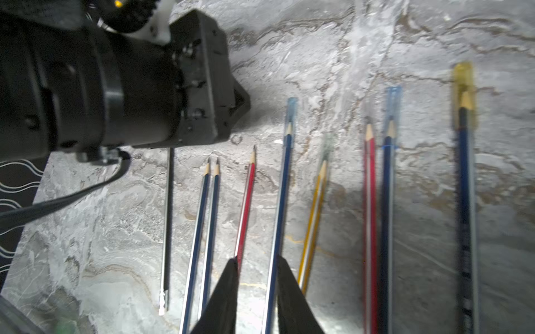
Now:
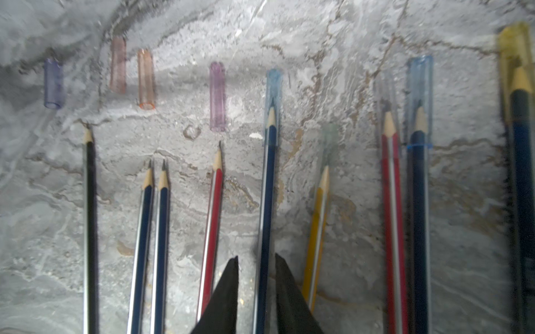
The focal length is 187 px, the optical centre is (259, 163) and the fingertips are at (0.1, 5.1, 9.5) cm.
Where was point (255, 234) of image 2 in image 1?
[275, 207]
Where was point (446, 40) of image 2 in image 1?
[415, 74]
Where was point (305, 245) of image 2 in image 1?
[308, 215]
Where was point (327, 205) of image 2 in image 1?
[324, 187]
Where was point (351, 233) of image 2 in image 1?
[341, 207]
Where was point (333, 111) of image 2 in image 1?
[332, 124]
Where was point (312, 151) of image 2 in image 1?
[316, 151]
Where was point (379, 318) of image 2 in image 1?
[359, 267]
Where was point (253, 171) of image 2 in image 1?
[275, 165]
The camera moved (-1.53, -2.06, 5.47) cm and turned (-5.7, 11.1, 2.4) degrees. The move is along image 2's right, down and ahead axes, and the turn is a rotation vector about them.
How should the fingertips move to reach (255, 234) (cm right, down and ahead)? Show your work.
Same point in image 1: (275, 207)
Lens distortion: small
Without the rotation = (275, 207) rotated by (5.7, -11.1, -2.4) degrees = (240, 188)
Parallax in y = 188 - 234 = -46 px
Pixels from centre = 188 - 163 = 25 px
Depth = (focal length * move down - pixels from centre * move ahead) / parallax = (187 * (-2.06) - 25 * 5.47) / (-46) = (-385.22 - 136.75) / (-46) = -521.97 / (-46) = 11.3 cm
Right of the camera ~ -0.2 cm
Down from the camera ~ 4.0 cm
Offset = (right, down, depth) - fingertips = (-0.2, 4.0, 11.3) - (0.1, 5.1, 9.5) = (-0.3, -1.1, 1.8) cm
Is that point where the fingertips would close? no
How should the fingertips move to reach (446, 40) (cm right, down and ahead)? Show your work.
Same point in image 1: (415, 74)
Lens distortion: small
Without the rotation = (415, 74) rotated by (5.7, -11.1, -2.4) degrees = (364, 58)
Parallax in x = 364 - 446 = -82 px
Pixels from centre = 364 - 259 = 105 px
Depth = (focal length * move right - pixels from centre * move ahead) / parallax = (187 * (-1.53) - 105 * 5.47) / (-82) = (-286.11 - 574.35) / (-82) = -860.46 / (-82) = 10.5 cm
Right of the camera ~ 10.6 cm
Down from the camera ~ -6.4 cm
Offset = (right, down, depth) - fingertips = (10.6, -6.4, 10.5) - (0.1, 5.1, 9.5) = (10.5, -11.5, 1.0) cm
Is that point where the fingertips would close? no
